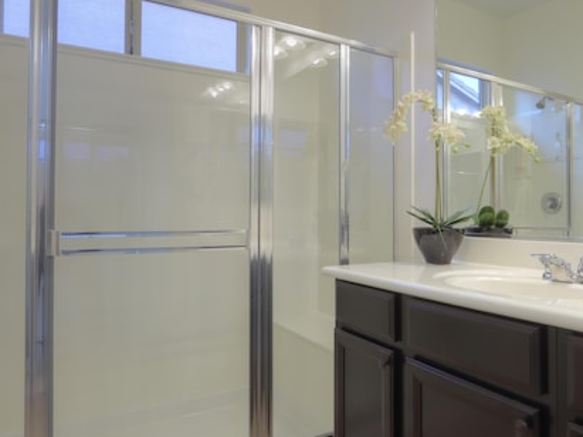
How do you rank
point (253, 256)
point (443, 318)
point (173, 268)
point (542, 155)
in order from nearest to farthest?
point (443, 318) < point (542, 155) < point (253, 256) < point (173, 268)

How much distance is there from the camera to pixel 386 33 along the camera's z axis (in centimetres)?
212

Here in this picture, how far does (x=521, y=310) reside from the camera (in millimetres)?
815

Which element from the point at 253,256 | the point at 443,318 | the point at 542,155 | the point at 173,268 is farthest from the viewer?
the point at 173,268

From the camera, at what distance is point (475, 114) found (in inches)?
64.4

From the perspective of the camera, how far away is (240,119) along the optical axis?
2003 millimetres

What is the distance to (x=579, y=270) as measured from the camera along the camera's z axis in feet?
3.72

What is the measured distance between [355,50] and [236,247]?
44.4 inches

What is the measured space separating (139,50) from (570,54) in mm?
1829

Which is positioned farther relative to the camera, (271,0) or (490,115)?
(271,0)

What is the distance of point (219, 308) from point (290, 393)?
21.6 inches

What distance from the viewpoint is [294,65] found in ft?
6.70

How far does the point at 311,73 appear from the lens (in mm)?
2135

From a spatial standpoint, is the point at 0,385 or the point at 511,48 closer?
the point at 511,48

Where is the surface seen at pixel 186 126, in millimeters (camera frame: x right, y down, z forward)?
(-503, -450, 2143)

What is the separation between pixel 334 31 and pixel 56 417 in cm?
241

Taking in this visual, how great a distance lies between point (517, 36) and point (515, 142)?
1.27ft

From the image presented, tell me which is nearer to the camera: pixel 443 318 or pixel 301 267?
pixel 443 318

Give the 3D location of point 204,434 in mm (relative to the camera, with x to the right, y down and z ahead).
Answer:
(-371, 952, 1973)

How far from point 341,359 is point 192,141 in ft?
4.10

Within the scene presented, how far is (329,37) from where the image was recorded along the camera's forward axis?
1980 mm

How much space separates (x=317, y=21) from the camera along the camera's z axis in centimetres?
276

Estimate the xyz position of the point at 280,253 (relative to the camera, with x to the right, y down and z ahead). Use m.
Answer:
(-0.05, 0.16, 2.07)
